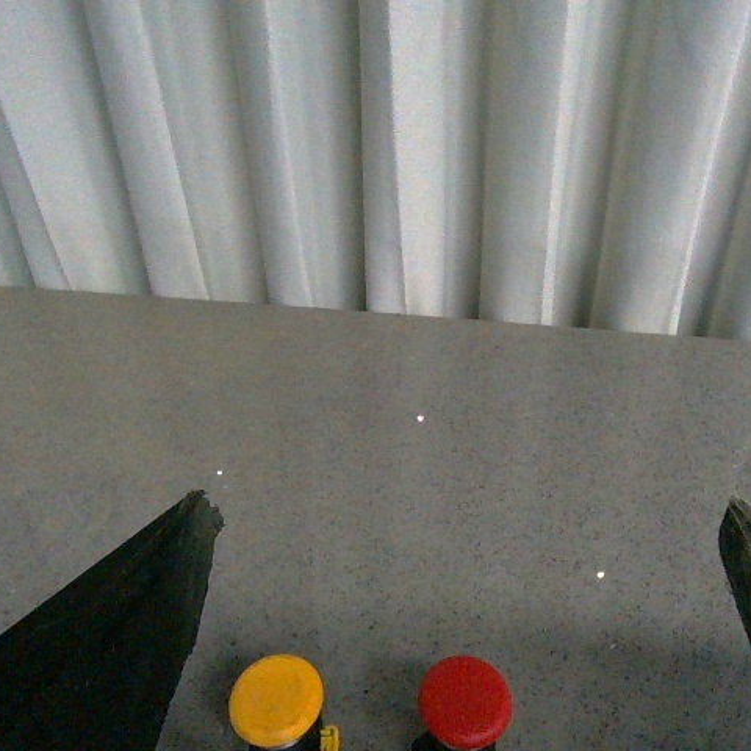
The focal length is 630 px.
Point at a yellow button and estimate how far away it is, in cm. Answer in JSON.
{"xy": [276, 700], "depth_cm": 24.9}
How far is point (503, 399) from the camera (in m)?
0.562
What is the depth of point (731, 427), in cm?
52.0
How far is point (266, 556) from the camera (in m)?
0.403
